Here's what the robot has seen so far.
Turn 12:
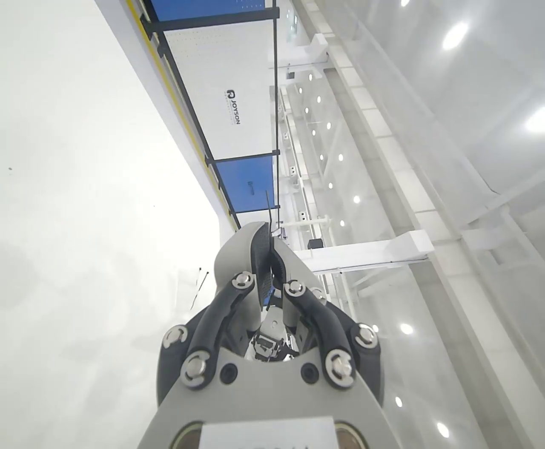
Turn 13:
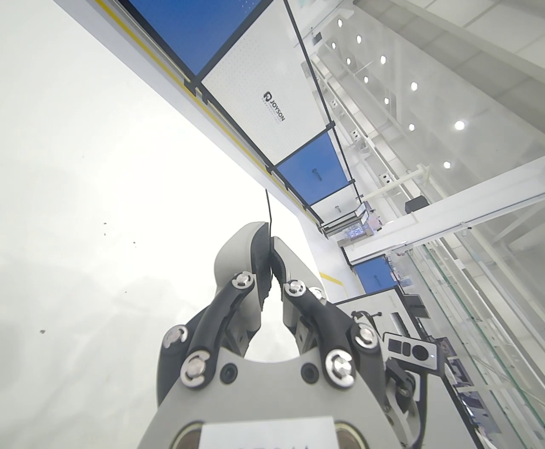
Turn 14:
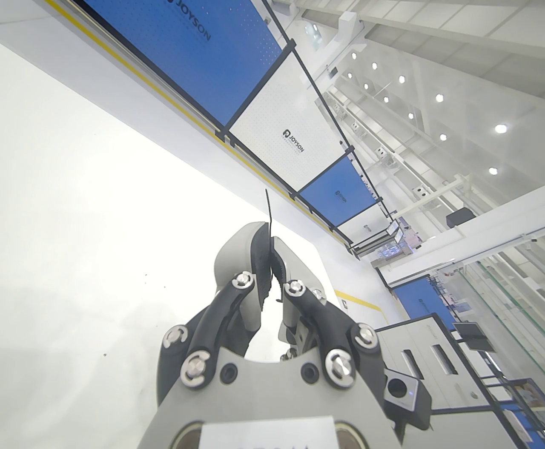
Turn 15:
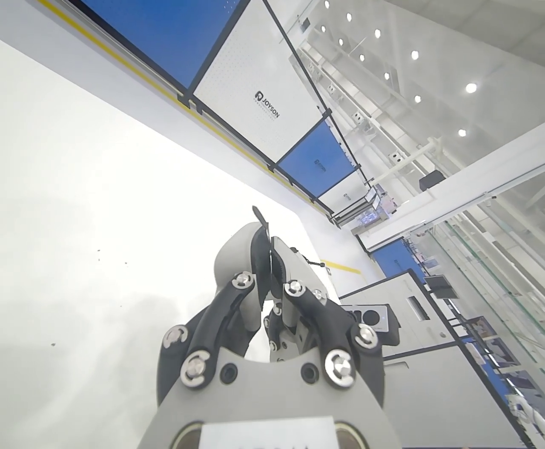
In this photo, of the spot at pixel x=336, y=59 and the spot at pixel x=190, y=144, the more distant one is the spot at pixel x=336, y=59.
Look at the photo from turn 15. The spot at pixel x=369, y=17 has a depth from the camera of 4.24 m.
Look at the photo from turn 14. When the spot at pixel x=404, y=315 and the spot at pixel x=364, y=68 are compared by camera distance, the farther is the spot at pixel x=364, y=68.
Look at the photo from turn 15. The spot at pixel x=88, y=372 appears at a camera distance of 0.16 m.
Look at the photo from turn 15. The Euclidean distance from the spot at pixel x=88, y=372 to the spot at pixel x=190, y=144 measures 1.79 m.
